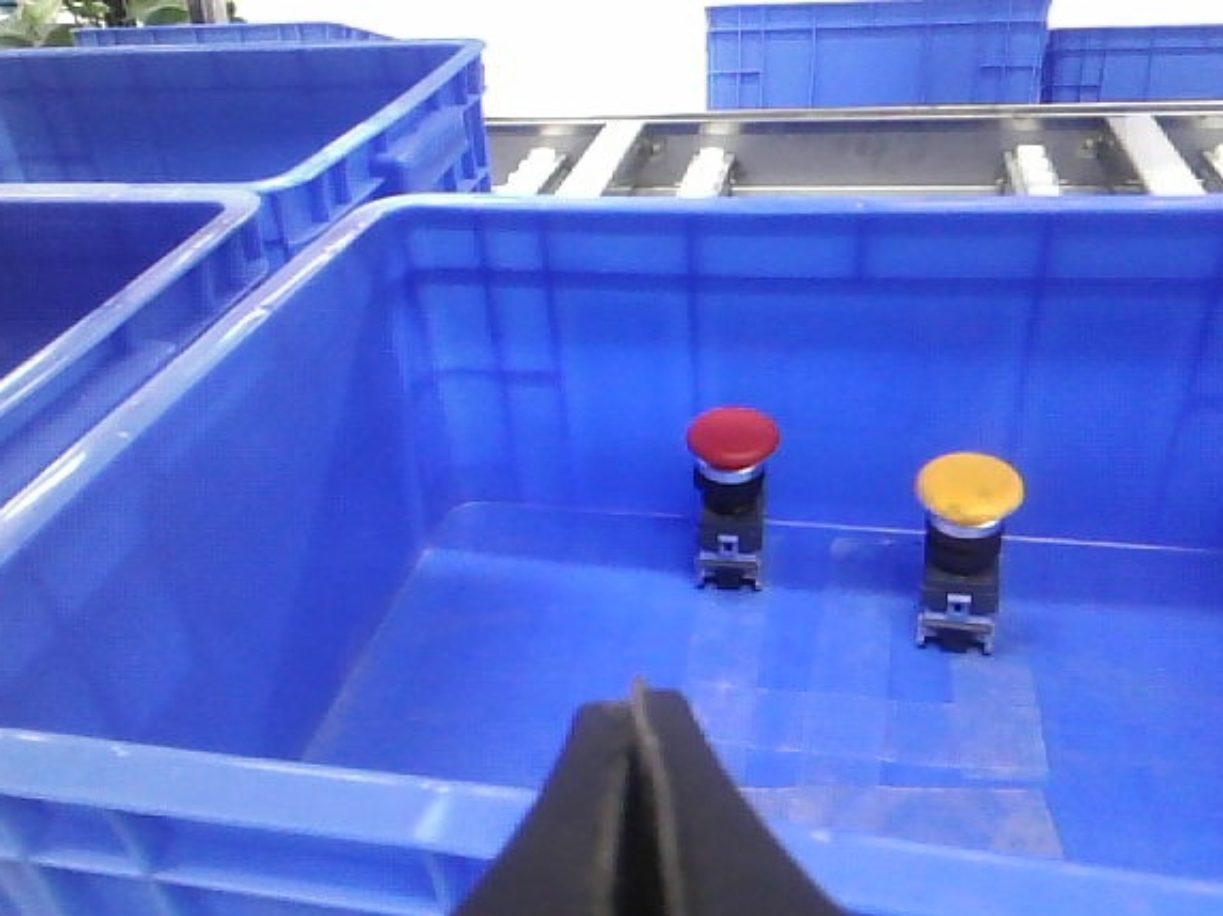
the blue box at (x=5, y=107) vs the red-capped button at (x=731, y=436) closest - The red-capped button
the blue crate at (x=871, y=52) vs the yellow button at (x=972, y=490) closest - The yellow button
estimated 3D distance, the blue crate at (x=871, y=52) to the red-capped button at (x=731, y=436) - 29.3 inches
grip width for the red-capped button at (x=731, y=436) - 1.4 inches
